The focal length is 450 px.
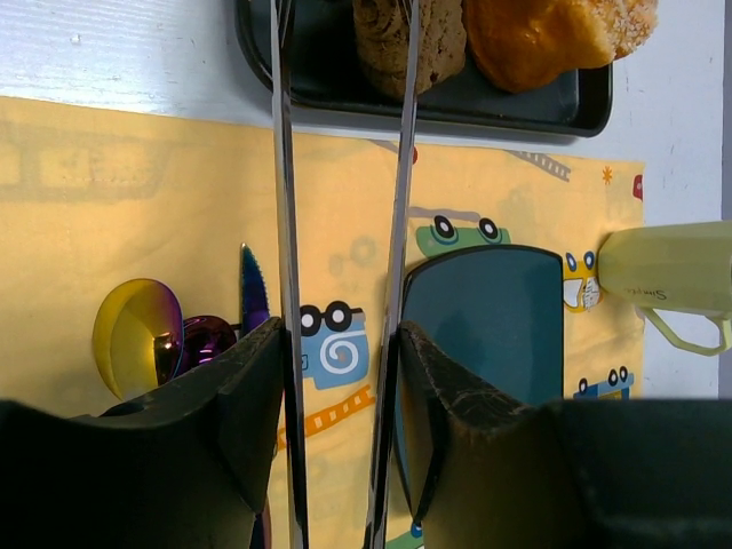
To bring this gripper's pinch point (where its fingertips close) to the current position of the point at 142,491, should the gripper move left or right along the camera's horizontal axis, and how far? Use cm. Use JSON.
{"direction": "left", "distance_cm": 2.3}

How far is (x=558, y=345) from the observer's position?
37.4cm

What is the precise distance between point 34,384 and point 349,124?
207 millimetres

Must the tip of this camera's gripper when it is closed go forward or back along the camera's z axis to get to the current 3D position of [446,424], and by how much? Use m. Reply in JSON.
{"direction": "back", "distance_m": 0.077}

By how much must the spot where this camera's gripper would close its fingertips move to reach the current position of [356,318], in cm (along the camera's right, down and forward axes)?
(0.5, 0.8, 13.0)

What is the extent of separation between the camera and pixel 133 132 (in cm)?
20.3

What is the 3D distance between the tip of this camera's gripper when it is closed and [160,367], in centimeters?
9.9

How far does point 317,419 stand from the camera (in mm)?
266

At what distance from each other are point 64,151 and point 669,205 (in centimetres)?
59.6

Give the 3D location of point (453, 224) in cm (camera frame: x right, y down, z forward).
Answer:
(6.9, -3.9, 32.0)

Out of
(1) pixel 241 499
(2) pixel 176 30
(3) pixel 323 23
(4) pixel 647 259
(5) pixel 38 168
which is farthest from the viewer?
(4) pixel 647 259

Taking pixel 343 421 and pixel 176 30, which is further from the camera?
pixel 343 421

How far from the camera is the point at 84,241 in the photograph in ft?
0.639

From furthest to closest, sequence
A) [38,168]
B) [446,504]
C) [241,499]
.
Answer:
1. [38,168]
2. [241,499]
3. [446,504]

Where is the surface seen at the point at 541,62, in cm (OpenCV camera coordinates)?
(12.6, -14.9, 30.5)

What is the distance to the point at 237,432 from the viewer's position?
3.86 inches

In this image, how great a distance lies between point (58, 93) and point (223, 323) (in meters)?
0.120

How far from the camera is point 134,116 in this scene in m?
0.203

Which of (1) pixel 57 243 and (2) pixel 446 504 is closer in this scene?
(2) pixel 446 504

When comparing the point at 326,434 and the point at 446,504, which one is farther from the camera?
the point at 326,434

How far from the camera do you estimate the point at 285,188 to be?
242 mm

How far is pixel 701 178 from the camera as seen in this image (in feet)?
1.883

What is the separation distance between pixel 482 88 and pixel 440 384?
30.2 cm

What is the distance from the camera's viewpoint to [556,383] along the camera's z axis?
0.378m

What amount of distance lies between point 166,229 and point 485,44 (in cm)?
24.9

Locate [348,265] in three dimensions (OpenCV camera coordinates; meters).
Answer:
(-0.005, -0.008, 0.274)

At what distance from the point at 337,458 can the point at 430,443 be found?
20.6 cm
